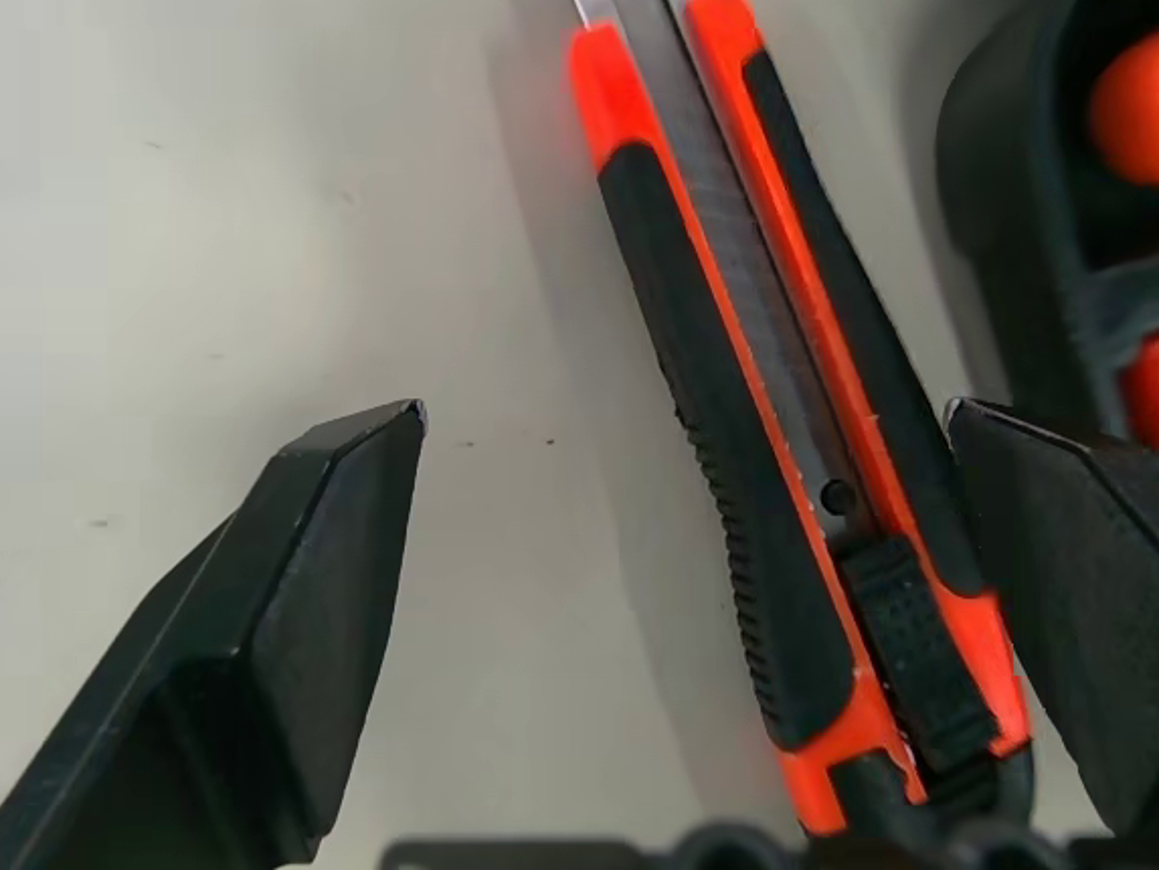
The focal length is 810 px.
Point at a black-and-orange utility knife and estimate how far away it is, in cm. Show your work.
Pixel: (874, 638)
Endpoints: (678, 405), (896, 337)
Size in pixels = √((896 - 678)² + (405 - 337)²) = 228 px
Physical size ≈ 3.4 cm
Distance = focal length × physical size / size in pixels = 810 × 3.4 / 228 = 12.1 cm
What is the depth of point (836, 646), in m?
0.12
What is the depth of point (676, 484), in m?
0.12
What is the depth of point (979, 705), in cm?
11.6
